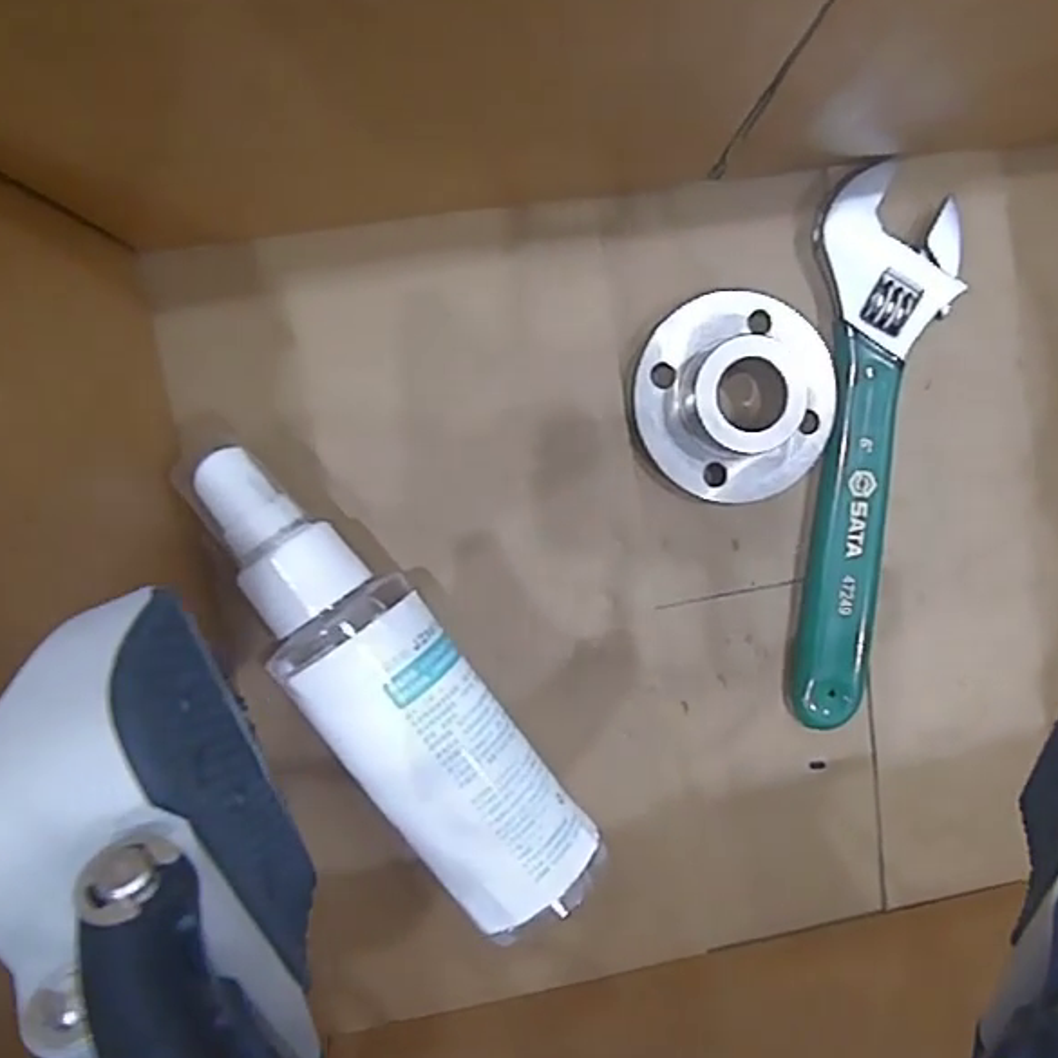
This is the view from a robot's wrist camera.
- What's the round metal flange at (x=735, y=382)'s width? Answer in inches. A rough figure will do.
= 2
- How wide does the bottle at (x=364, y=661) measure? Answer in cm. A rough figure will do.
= 3
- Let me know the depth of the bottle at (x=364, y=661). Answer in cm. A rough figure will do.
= 18
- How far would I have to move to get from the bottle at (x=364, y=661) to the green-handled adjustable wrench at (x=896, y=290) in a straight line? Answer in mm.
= 166
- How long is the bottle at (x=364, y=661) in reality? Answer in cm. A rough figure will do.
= 13
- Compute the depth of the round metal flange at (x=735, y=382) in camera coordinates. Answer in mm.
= 233
